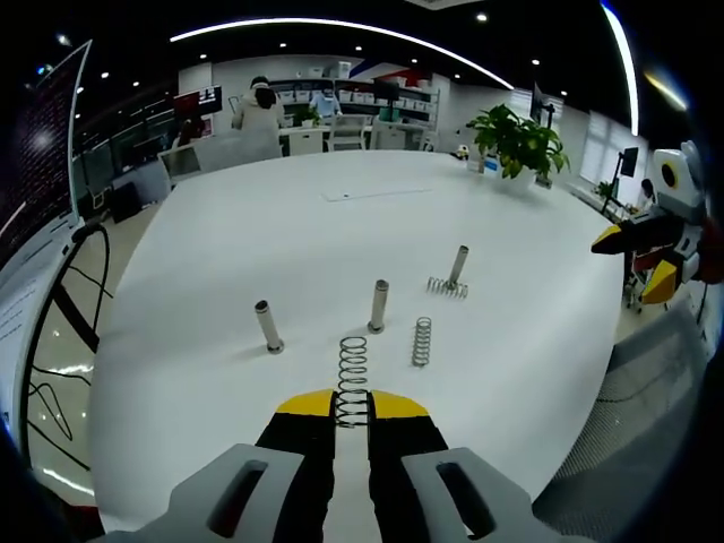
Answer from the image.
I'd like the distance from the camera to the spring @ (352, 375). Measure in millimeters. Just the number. 196
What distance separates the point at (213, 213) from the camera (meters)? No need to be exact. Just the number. 0.46
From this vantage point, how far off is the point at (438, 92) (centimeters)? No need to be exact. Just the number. 491
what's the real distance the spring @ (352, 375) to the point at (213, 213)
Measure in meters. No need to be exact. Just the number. 0.47
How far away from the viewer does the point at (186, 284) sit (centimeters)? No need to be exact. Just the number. 27
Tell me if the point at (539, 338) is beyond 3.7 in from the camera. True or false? true
